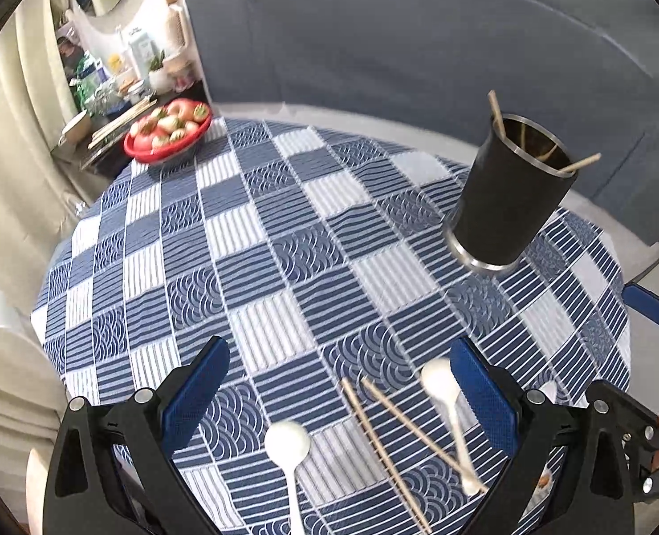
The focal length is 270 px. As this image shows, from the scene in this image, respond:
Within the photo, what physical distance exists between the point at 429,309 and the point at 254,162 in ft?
1.183

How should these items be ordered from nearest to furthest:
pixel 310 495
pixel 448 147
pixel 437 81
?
1. pixel 310 495
2. pixel 437 81
3. pixel 448 147

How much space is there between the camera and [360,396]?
0.253 m

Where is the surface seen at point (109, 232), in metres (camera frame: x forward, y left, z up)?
(0.365, 0.387, 0.059)

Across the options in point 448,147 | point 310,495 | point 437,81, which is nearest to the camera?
point 310,495

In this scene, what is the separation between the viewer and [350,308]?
30.1 cm

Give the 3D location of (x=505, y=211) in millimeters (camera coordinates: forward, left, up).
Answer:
(223, -170, 55)

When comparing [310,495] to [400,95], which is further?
[400,95]

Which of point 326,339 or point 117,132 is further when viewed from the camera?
point 117,132

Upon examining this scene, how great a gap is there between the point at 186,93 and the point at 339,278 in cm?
61.1

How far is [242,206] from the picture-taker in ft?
1.249

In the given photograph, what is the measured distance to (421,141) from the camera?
0.464 meters

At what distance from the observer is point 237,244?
1.139 feet

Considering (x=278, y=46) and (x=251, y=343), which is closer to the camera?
(x=251, y=343)

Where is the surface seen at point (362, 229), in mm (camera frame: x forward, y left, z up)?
(355, -43, 50)

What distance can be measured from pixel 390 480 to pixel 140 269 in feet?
1.343

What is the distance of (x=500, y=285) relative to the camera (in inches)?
12.09

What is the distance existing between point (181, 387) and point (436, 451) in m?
0.256

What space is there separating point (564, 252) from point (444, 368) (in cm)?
30.5

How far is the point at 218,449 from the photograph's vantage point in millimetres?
220

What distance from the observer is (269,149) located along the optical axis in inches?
17.76

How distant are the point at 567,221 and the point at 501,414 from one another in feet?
1.668

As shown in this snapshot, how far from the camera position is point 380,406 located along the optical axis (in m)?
0.246
